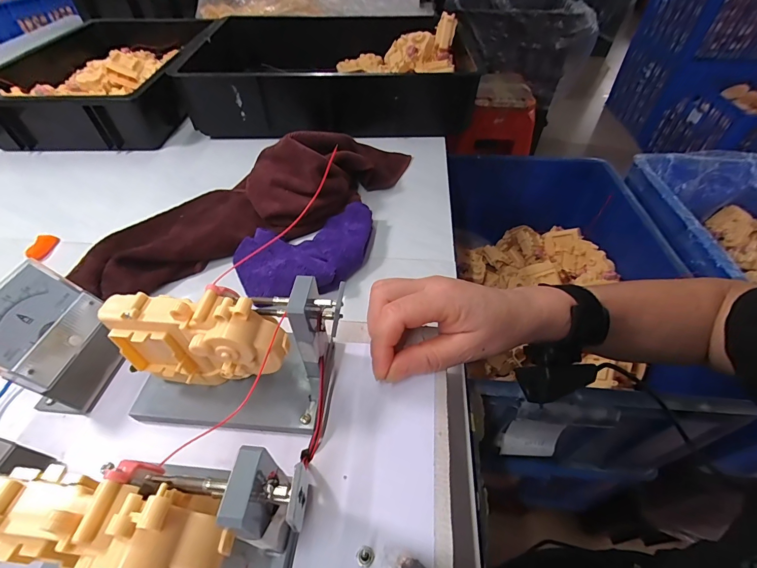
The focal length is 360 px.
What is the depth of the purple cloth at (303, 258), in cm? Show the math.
Endpoints: (236, 273), (372, 234)
Actual size: about 16.3 cm
Apparent size = sqrt((372 - 236)^2 + (273 - 234)^2) = 141 px
Distance = focal length * actual size / apparent size = 360 * 16.3 / 141 = 41.6 cm
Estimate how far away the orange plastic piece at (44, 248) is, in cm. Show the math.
Endpoints: (52, 235), (32, 259)
Actual size: about 3.9 cm
Apparent size = sqrt((52 - 32)^2 + (259 - 235)^2) = 31 px
Distance = focal length * actual size / apparent size = 360 * 3.9 / 31 = 45.3 cm
